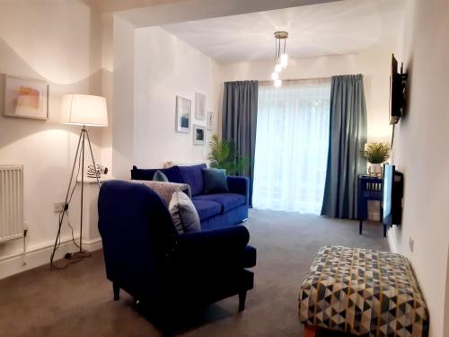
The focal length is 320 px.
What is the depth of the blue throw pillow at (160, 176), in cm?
356.4
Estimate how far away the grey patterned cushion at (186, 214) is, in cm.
195.9
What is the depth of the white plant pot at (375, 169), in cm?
485.2
